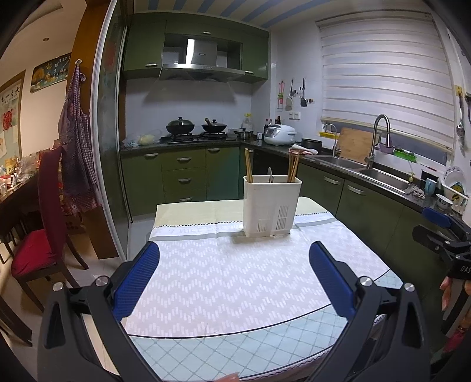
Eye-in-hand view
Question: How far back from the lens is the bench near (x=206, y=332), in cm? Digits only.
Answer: 22.7

